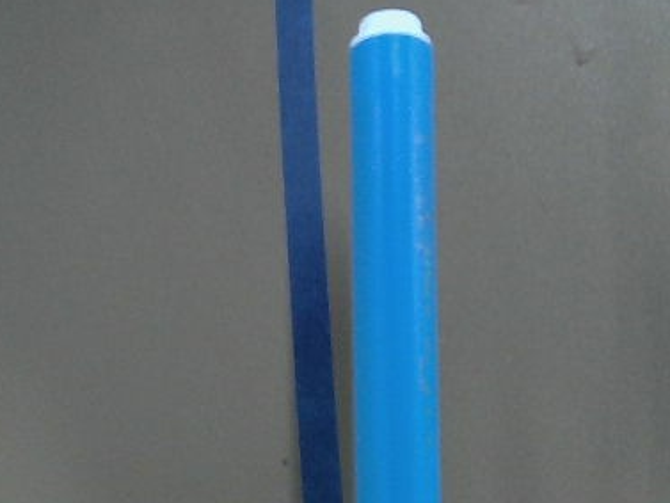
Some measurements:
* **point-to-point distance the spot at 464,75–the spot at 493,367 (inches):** 3.7
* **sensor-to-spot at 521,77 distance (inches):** 10.5
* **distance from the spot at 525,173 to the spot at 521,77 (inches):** 1.2
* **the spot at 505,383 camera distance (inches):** 10.0
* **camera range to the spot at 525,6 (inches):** 10.6
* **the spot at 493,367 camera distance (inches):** 10.0
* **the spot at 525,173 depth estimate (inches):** 10.4
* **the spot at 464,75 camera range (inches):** 10.6
